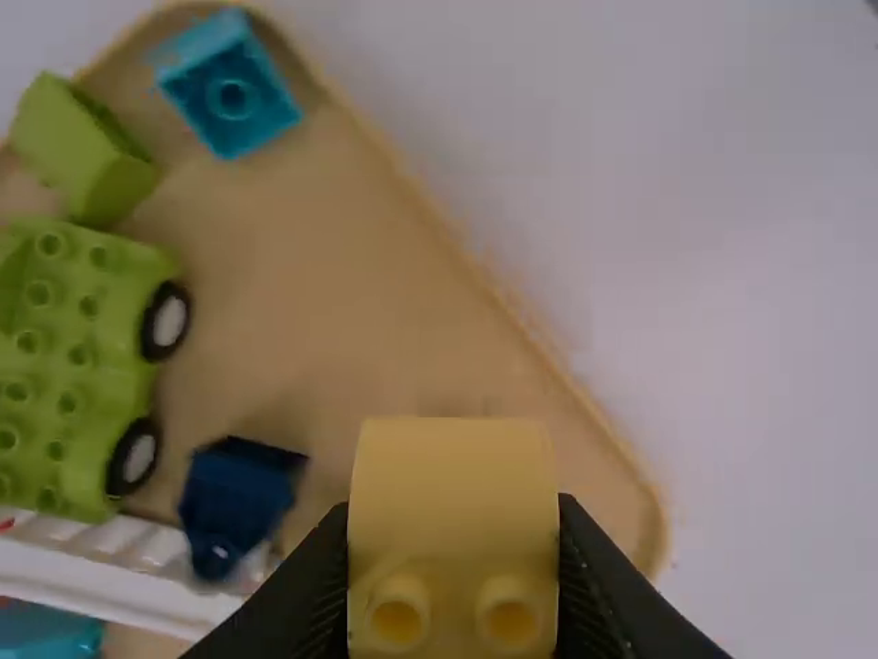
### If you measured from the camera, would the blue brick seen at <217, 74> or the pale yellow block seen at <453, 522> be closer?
the pale yellow block

